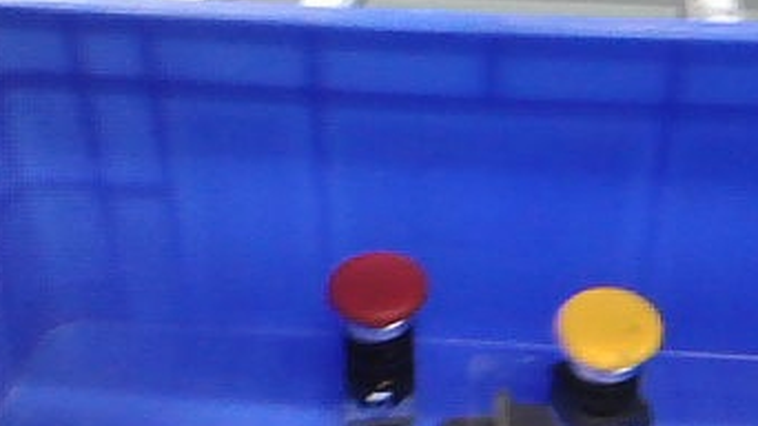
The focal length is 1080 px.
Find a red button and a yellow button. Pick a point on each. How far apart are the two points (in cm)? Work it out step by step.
Red button: pixel (380, 287), depth ≈ 40.3 cm
Yellow button: pixel (606, 327), depth ≈ 38.5 cm
Difference in the image plane ≈ 8.3 cm
Depth difference = 40.3 − 38.5 = 1.8 cm
Total distance = √(difference in the image plane² + depth difference²) = √(8.3² + 1.8²) = 8.5 cm
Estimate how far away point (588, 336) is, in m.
0.382
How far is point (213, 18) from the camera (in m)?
0.402
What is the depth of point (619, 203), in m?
0.434
